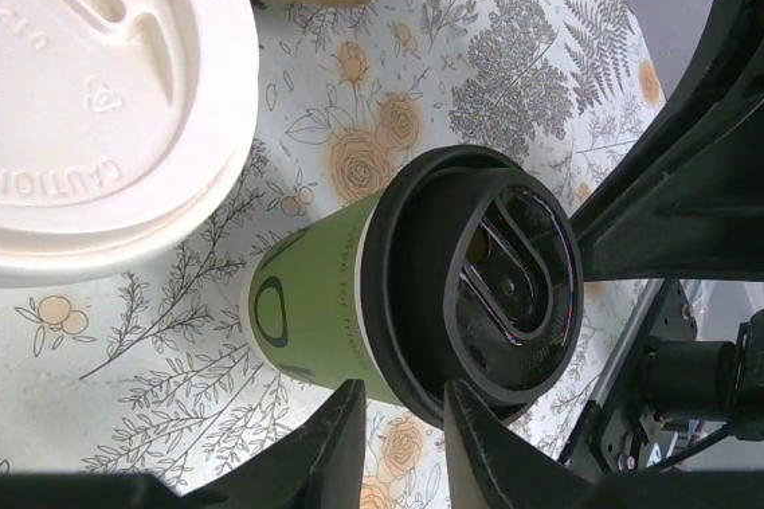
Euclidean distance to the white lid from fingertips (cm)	9.6
